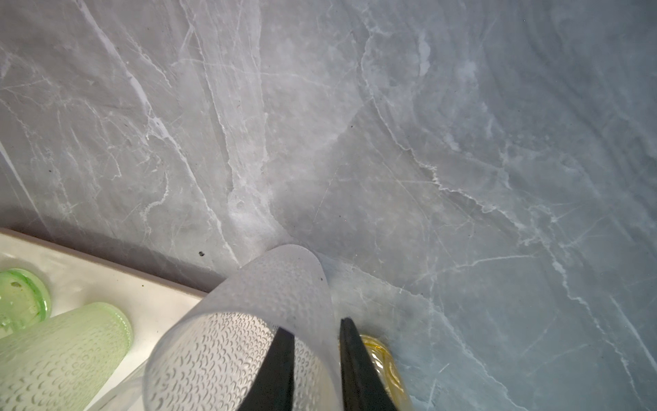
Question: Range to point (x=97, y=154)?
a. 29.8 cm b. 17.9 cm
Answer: b. 17.9 cm

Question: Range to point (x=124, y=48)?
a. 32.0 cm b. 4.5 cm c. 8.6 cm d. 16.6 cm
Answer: d. 16.6 cm

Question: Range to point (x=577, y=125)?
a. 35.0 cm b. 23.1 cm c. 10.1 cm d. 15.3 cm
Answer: d. 15.3 cm

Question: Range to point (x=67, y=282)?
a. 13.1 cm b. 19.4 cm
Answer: b. 19.4 cm

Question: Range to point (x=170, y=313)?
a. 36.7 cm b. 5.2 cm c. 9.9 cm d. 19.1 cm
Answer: d. 19.1 cm

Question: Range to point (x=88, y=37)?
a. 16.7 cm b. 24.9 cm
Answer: a. 16.7 cm

